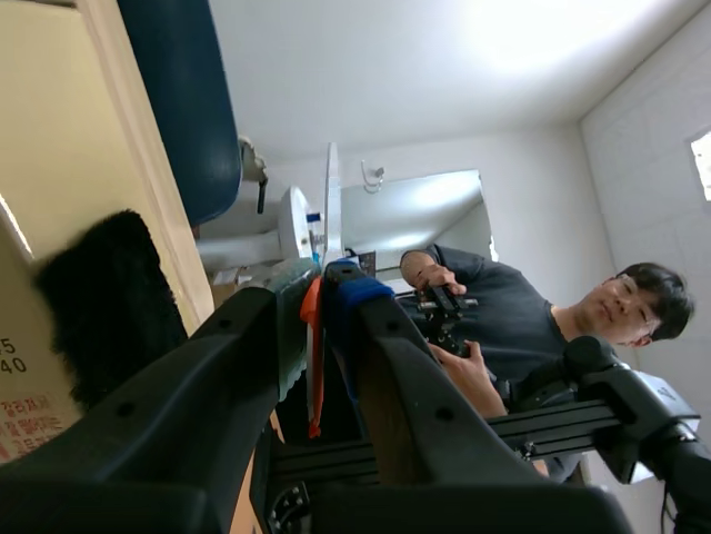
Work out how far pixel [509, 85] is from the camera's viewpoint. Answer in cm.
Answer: 220.7 centimetres.
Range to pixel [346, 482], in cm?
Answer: 76.2 centimetres.
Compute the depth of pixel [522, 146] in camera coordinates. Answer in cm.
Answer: 272.4 centimetres.
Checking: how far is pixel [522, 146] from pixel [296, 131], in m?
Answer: 1.415 metres.
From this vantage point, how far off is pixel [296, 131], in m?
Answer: 2.366 metres.
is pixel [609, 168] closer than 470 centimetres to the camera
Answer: Yes.
